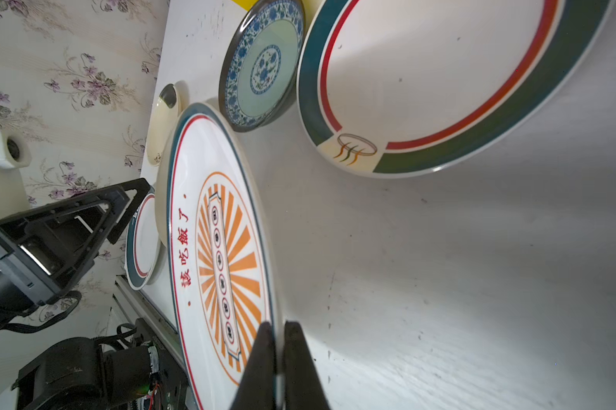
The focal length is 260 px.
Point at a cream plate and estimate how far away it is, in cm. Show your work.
Position in the image: (443, 46)
Endpoints: (299, 66), (574, 66)
Span in the image = 574 - 299 = 275 px
Physical span ≈ 17.2 cm
Depth = focal length × physical span / span in the image = 260 × 17.2 / 275 = 16.3 cm
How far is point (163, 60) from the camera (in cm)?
60.7
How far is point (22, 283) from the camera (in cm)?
19.6
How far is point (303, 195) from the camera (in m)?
0.24
